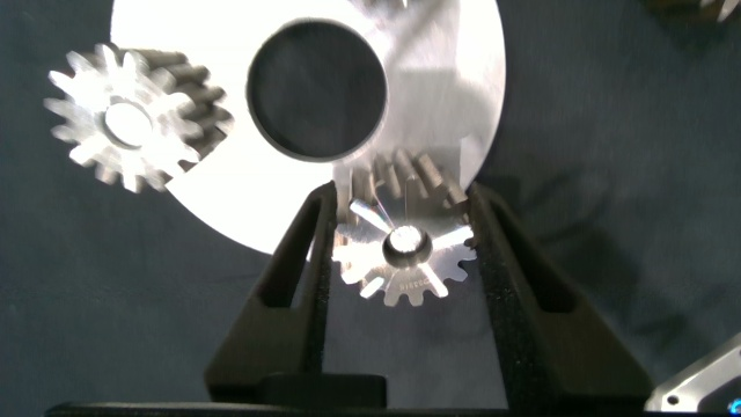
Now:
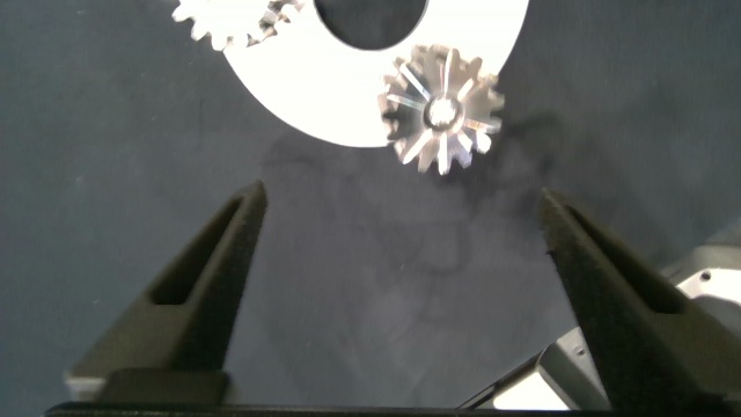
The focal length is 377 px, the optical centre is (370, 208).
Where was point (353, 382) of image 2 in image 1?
out of view
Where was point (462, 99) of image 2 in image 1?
[428, 225]
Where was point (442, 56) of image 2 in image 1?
[402, 173]
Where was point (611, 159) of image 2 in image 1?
[620, 251]
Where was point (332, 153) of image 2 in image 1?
hidden
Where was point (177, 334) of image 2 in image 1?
on the gripper
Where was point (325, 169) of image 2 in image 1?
hidden
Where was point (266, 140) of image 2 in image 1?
[217, 257]
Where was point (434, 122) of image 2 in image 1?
[399, 249]
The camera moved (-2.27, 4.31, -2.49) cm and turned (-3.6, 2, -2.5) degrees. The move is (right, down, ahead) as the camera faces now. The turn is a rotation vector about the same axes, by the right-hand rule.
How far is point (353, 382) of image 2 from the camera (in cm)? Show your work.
Same point in image 1: out of view, so can't triangulate
Depth by eye ≈ 27.9 cm
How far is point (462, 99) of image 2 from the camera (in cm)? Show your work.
Same point in image 1: (428, 225)
Lens distortion: small
With the camera's turn undone = (428, 225) rotated by (3.6, -2, 2.5) degrees = (414, 203)
Parallax in y = 203 - 99 = 104 px
Pixels from centre = 203 - 208 = -5 px
Depth = (focal length * move down - pixels from centre * move ahead) / parallax = (377 * 4.31 - (-5) * (-2.49)) / 104 = (1624.87 - 12.45) / 104 = 1612.42 / 104 = 15.5 cm
